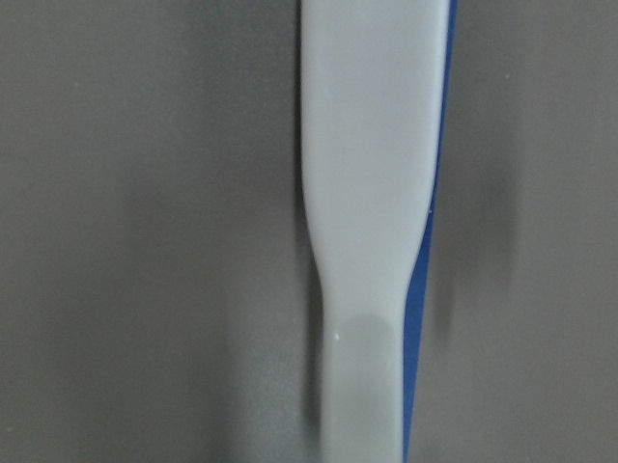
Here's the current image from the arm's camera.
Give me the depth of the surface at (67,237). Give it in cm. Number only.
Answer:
17.7
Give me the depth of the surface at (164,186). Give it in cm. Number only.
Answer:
17.6
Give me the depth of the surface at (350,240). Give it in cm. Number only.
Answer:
15.9
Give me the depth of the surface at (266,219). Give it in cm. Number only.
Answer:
18.1
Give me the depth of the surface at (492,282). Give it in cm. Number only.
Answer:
19.2
